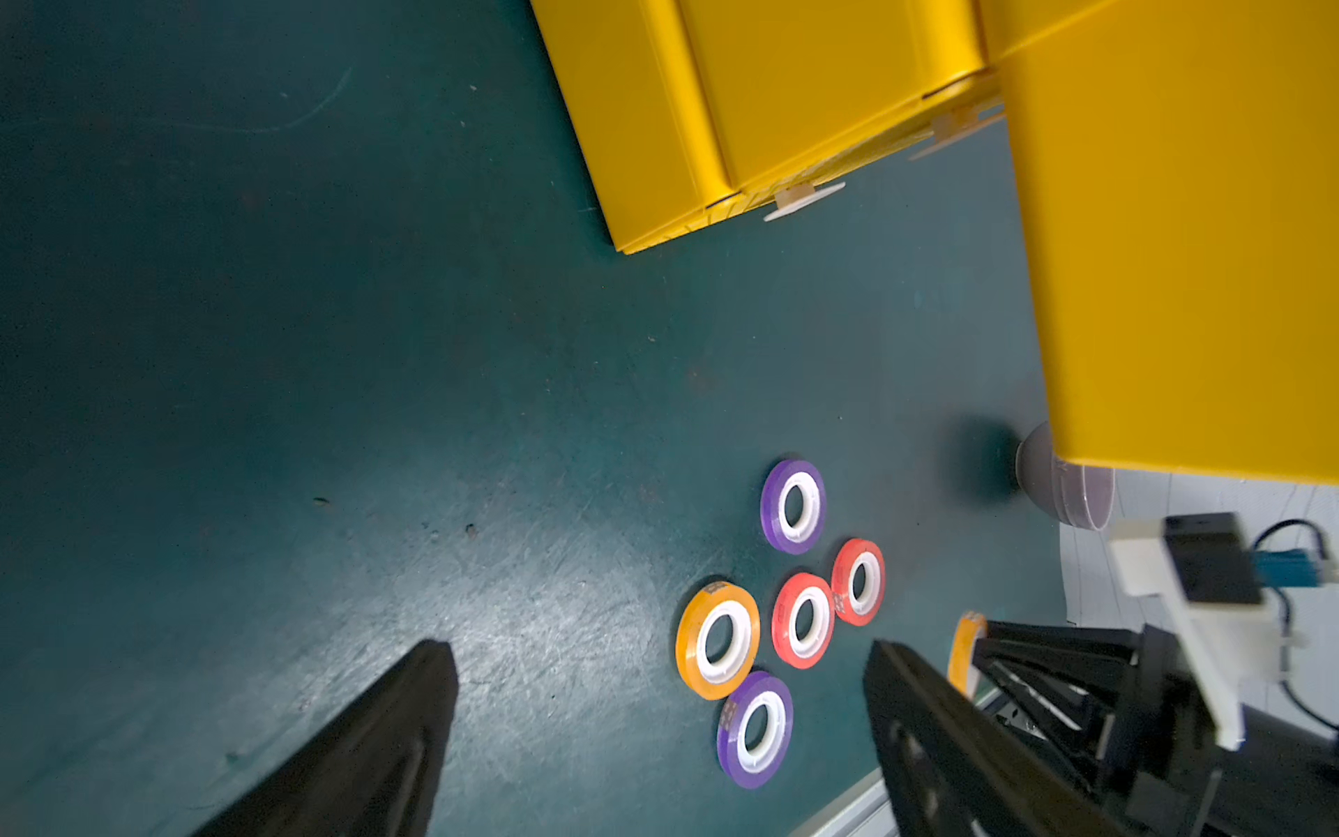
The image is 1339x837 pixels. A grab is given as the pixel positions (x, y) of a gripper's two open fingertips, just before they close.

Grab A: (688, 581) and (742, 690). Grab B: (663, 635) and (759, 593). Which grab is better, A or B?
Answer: B

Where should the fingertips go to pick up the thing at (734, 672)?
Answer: [[686, 715], [744, 567]]

